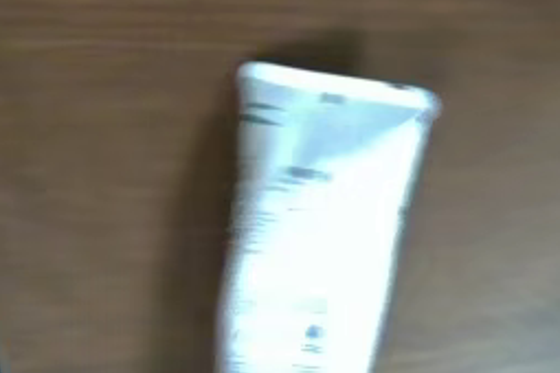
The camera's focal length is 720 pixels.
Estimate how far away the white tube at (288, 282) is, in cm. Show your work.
Physical size: about 6.4 cm
Edge pixels: (227, 278), (387, 291)
Apparent size = sqrt((387 - 227)^2 + (291 - 278)^2) = 161 px
Distance from the camera = focal length * physical size / apparent size = 720 * 6.4 / 161 = 28.6 cm
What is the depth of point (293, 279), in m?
0.276
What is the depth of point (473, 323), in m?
0.328
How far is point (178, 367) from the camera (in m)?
0.309
